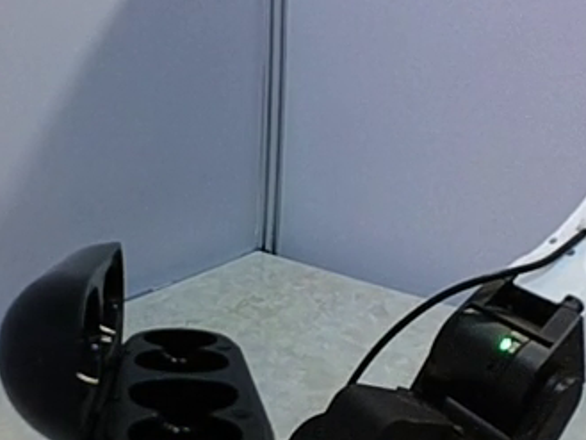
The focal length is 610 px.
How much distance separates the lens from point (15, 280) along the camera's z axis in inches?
28.99

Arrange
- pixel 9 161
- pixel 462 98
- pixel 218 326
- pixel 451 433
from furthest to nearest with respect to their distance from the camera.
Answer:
pixel 462 98
pixel 218 326
pixel 9 161
pixel 451 433

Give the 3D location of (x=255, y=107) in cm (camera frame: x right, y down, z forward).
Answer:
(-6.7, -20.5, 109.9)

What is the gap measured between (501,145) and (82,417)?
0.92 meters

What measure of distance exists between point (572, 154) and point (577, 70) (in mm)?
122

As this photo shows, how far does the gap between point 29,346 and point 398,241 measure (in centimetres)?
100.0

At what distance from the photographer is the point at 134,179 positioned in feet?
2.90

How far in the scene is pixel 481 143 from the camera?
3.050ft

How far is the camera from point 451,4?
90.5cm

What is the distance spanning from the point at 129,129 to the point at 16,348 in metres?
0.81

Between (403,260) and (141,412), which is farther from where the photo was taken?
(403,260)

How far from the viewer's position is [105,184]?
2.741 ft

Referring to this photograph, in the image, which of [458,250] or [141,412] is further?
[458,250]

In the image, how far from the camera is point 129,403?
78mm

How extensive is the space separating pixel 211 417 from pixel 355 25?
1.00 meters

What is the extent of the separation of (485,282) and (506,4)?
2.160 feet

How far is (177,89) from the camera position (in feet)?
3.02

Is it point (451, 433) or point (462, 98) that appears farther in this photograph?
point (462, 98)

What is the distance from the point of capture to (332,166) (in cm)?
110.2

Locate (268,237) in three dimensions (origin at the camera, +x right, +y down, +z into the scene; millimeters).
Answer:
(-49, 35, 1204)

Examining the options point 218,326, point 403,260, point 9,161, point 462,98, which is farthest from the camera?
point 403,260

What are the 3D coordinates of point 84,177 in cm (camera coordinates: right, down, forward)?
(-28.7, -5.8, 80.2)

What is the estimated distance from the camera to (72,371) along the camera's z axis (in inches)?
3.01
